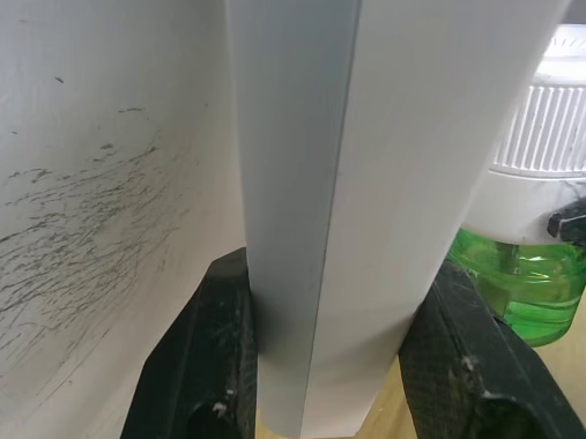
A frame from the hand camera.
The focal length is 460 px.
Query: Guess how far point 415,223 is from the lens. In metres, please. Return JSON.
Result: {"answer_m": 0.059}
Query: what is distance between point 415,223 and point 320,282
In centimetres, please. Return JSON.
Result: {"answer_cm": 1.6}
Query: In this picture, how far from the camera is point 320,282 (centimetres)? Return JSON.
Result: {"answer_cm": 6.4}
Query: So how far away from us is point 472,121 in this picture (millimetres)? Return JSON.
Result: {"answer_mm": 52}
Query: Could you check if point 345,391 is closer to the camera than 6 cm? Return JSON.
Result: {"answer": false}
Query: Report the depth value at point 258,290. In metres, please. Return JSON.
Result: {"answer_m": 0.071}
